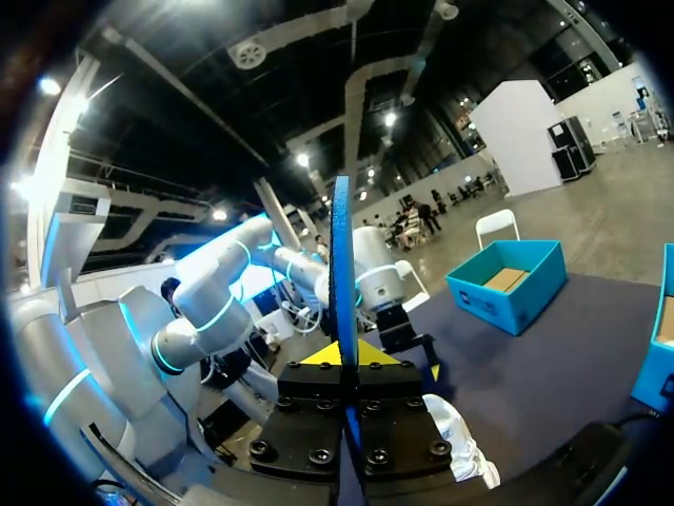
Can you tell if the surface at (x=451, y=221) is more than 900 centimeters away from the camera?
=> no
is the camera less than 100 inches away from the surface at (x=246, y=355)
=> yes
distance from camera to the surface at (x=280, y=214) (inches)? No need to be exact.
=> roughly 232 inches
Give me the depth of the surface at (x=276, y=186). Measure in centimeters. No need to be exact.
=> roughly 629 centimeters
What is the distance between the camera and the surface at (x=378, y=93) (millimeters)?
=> roughly 4932 millimeters
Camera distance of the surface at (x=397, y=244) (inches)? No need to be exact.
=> roughly 263 inches
